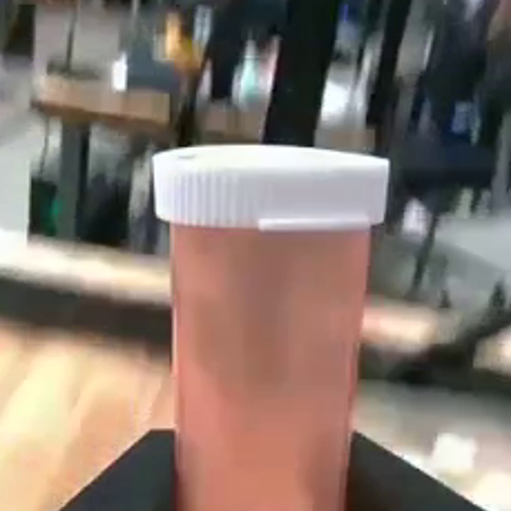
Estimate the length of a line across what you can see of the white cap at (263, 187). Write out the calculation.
Physical size ≈ 2.6 cm
Edges: (155, 187), (387, 187)
Apparent size = 387 − 155 = 232 px
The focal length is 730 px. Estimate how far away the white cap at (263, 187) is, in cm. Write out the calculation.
Distance = focal length × physical size ÷ apparent size = 730 × 2.6 ÷ 232 = 8.2 cm
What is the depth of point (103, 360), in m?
0.654
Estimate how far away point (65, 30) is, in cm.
512.0
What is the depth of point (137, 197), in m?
2.487
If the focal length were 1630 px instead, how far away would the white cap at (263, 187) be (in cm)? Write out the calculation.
Distance = focal length × physical size ÷ apparent size = 1630 × 2.6 ÷ 232 = 18.3 cm
